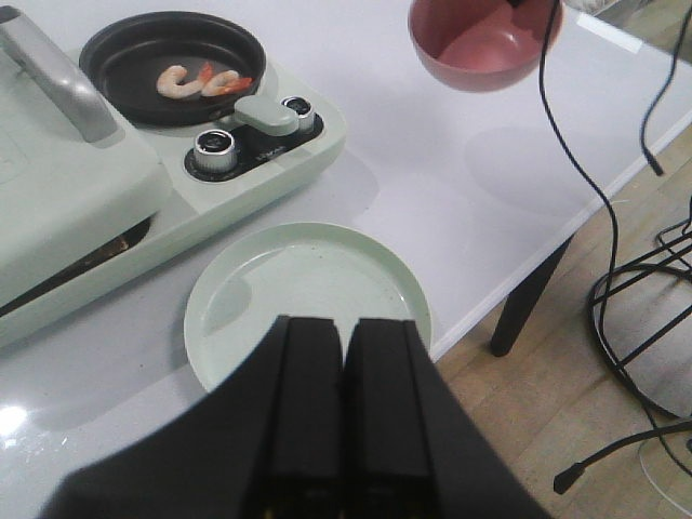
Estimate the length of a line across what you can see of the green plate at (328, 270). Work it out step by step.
Physical size ≈ 18.0 cm
Edges: (185, 319), (412, 275)
Size in pixels = √((412 - 185)² + (319 - 275)²) = 231 px
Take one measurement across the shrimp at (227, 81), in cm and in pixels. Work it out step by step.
Physical size ≈ 4.1 cm
Edges: (203, 87), (246, 77)
Size in pixels = √((246 - 203)² + (87 - 77)²) = 44 px
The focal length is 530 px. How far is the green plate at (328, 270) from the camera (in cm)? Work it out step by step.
Depth = focal length · physical size / size in pixels = 530 · 18.0 / 231 = 41.3 cm
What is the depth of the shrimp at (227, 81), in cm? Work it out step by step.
Depth = focal length · physical size / size in pixels = 530 · 4.1 / 44 = 49.4 cm
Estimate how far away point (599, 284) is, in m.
1.47
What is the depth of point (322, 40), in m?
0.69
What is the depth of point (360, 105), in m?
0.61
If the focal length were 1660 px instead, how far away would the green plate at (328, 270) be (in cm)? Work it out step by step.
Depth = focal length · physical size / size in pixels = 1660 · 18.0 / 231 = 129.4 cm
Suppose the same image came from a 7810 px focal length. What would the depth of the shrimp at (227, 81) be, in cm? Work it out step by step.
Depth = focal length · physical size / size in pixels = 7810 · 4.1 / 44 = 727.7 cm
